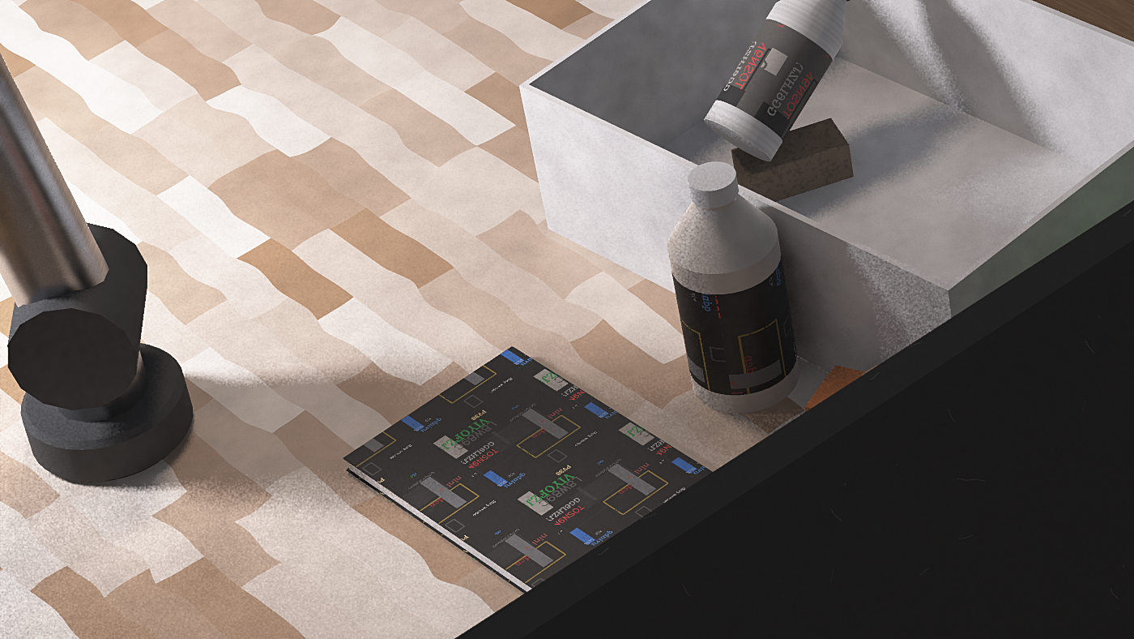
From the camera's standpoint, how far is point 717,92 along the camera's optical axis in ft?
9.006

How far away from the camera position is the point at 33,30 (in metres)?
2.978

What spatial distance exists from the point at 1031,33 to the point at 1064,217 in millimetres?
217

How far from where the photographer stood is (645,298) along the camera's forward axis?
2603 mm

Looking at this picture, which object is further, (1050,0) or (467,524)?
(1050,0)

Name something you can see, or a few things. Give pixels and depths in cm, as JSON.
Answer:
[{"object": "bottle", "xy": [731, 297], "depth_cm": 243.7}, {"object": "book", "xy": [522, 469], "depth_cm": 246.9}]

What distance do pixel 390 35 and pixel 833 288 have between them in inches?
22.08

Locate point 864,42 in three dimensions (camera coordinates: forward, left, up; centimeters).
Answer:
(274.5, -20.7, 19.3)

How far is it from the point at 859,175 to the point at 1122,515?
3.000 ft

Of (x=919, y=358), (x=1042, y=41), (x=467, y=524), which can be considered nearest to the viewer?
(x=919, y=358)

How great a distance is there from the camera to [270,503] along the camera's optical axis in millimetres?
2500

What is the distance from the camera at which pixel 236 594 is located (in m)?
2.436

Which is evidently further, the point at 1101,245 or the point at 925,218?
the point at 925,218

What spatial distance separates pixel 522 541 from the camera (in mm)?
2416

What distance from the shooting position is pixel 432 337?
2606 mm

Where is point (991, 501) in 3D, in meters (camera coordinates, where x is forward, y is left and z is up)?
(1.707, -0.184, -0.079)

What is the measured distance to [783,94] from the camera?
2.611 metres

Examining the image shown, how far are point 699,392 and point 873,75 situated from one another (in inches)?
13.92
